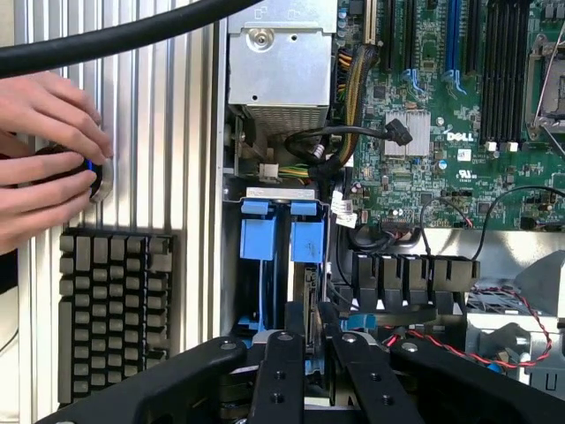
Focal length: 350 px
> Locate any blue-framed disk with one point. Answer N/A if you can't see it.
(306, 241)
